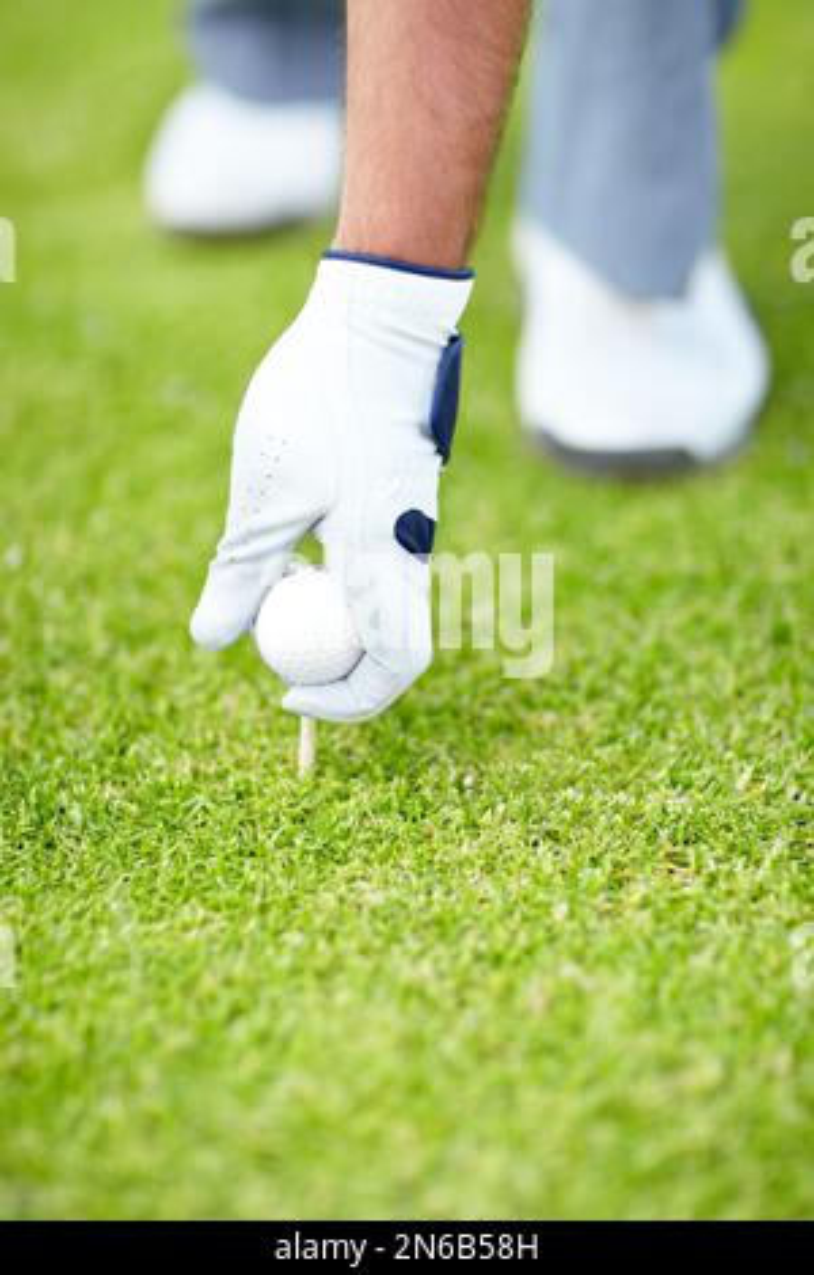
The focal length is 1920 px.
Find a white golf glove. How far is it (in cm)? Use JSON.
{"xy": [348, 470], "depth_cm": 67.1}
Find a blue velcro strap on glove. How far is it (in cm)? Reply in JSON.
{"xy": [446, 397], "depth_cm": 68.1}
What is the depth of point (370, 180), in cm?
66.1
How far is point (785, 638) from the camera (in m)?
0.82
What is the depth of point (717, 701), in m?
0.78
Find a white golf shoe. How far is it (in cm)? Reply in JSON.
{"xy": [636, 364], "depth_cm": 97.6}
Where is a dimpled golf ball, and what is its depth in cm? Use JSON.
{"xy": [307, 630], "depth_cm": 68.0}
